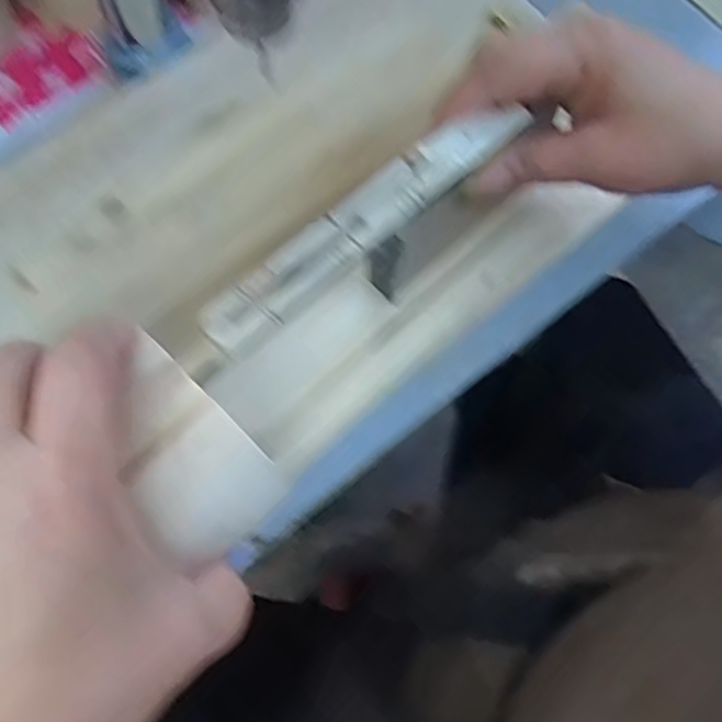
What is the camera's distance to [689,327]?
45.14 inches

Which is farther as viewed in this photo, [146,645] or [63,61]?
[63,61]

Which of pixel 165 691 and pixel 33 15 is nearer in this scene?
pixel 165 691

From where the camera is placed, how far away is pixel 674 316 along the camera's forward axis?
1.16m

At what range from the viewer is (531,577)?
0.32 metres

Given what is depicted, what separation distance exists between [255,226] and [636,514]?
9.67 inches

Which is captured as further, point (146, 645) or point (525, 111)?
point (525, 111)

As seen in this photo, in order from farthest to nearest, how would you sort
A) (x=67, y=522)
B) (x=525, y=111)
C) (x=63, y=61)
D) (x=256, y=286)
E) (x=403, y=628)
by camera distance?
(x=63, y=61) → (x=403, y=628) → (x=525, y=111) → (x=256, y=286) → (x=67, y=522)

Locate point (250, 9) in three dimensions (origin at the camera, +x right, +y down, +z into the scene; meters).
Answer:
(-0.034, -0.109, 0.224)

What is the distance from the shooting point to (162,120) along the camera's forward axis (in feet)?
1.22

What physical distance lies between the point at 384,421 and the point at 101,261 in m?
0.15

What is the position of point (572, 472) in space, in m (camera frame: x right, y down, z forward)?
(0.127, 0.067, 0.434)

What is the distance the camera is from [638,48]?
255 millimetres

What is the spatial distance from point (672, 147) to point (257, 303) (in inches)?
6.20

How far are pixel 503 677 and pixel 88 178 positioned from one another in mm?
299

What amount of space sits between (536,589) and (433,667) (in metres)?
0.06

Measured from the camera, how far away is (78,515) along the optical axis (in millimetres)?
171

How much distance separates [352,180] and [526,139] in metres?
0.10

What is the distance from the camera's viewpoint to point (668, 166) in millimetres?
263

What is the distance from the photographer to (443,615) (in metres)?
0.34

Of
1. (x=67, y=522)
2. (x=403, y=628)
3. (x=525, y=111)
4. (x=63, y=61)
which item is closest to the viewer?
(x=67, y=522)

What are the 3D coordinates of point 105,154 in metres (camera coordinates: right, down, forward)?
(-0.128, -0.104, 0.362)

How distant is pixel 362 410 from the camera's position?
1.145 ft
